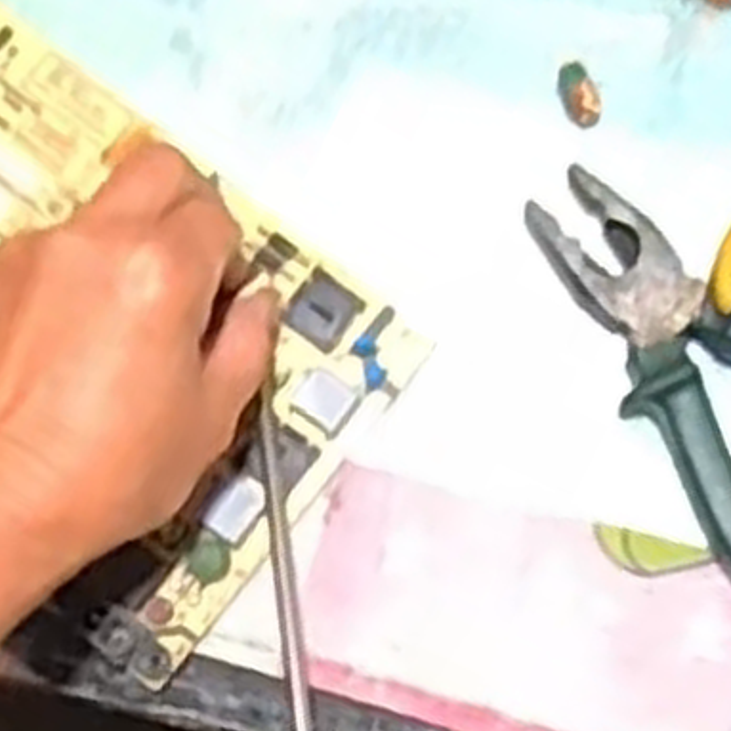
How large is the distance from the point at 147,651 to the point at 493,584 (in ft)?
0.364

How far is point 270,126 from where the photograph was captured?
1.710ft

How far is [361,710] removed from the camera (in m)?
0.476

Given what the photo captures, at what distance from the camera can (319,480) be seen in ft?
1.599

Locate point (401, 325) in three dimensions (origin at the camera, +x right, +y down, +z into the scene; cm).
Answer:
(1.2, -1.3, 49.7)

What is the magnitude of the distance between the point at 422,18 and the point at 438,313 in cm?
10.4

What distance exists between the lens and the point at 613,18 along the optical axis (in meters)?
0.518

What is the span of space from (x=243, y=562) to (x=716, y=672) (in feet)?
0.506

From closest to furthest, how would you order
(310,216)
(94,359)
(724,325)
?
(94,359)
(724,325)
(310,216)

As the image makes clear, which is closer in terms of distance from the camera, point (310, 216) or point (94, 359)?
point (94, 359)

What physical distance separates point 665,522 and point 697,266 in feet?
0.275

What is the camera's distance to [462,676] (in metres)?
0.470

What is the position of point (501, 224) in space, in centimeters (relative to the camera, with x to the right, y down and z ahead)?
(4.5, -4.7, 50.5)

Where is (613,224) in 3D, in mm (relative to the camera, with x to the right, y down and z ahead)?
(80, -46, 487)

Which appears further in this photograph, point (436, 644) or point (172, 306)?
point (436, 644)

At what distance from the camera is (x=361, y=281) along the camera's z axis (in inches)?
19.84

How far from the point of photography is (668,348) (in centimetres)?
46.7

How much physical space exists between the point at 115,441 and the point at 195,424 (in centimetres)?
2.7

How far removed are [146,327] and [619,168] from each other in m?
0.184

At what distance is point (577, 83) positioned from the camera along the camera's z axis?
1.636 feet

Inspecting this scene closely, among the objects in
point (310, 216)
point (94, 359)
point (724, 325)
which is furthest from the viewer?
point (310, 216)

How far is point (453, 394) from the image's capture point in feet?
1.615
